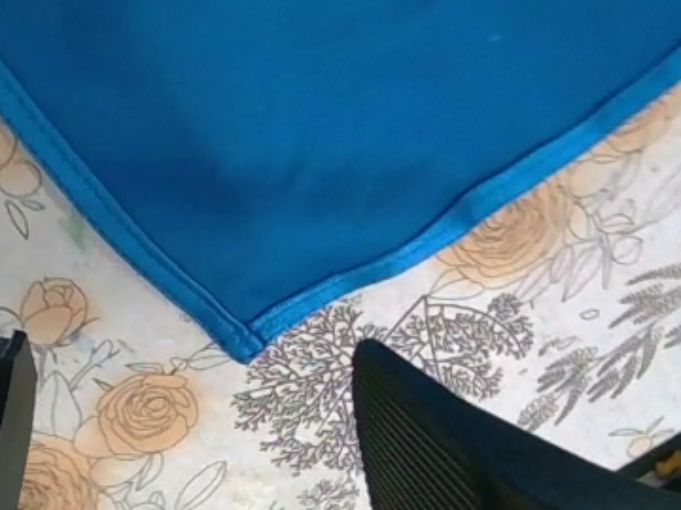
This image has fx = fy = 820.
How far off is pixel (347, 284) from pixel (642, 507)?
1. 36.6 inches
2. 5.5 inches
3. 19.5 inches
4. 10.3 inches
2
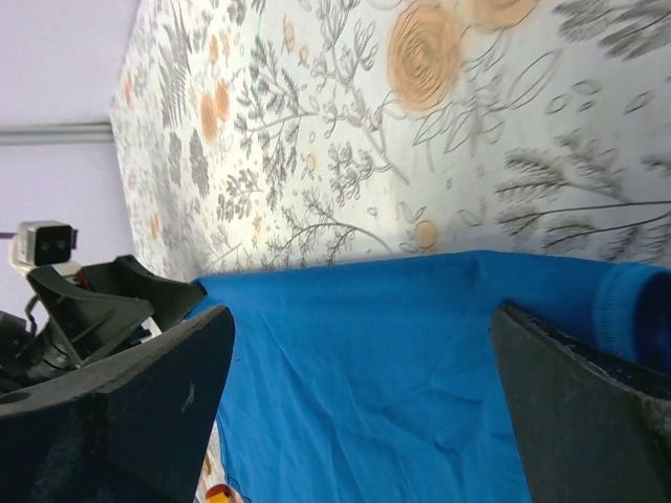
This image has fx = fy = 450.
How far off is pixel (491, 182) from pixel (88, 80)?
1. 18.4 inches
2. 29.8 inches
2
